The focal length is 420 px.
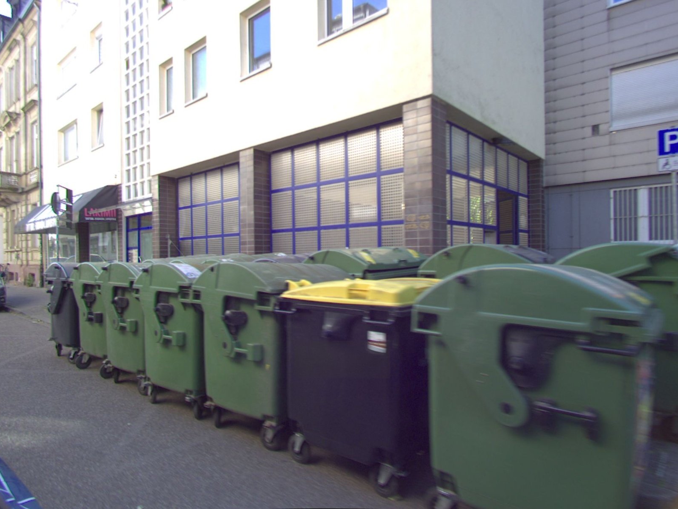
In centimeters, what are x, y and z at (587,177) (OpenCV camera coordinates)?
(596, -179, 1033)

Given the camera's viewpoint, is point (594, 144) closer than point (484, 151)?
No

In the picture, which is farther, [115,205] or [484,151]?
[115,205]

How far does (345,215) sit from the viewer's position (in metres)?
8.06

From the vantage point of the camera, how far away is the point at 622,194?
10.1 m

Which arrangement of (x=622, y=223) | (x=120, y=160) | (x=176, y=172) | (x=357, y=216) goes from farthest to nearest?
(x=120, y=160), (x=176, y=172), (x=622, y=223), (x=357, y=216)

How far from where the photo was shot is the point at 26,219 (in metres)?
17.8

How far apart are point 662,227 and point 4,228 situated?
31750mm

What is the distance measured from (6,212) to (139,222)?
14.8 m

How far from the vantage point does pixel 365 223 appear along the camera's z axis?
7804 millimetres

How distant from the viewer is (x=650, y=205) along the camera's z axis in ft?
31.9

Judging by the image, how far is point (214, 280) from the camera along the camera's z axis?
3.40 metres

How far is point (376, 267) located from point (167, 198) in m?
9.84

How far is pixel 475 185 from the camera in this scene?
835cm

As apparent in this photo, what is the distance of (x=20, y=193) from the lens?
67.7 feet

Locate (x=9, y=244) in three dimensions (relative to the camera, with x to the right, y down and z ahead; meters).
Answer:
(-18.39, -0.54, 23.04)

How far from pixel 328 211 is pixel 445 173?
2.57 m

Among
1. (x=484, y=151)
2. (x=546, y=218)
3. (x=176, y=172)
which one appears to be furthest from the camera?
(x=176, y=172)

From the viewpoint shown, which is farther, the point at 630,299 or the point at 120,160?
the point at 120,160

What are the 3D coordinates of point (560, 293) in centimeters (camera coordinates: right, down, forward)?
(95, 16, 185)

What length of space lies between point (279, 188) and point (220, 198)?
2.43m

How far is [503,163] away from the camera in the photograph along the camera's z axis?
31.0 feet

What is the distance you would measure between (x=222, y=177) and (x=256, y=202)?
2.19m
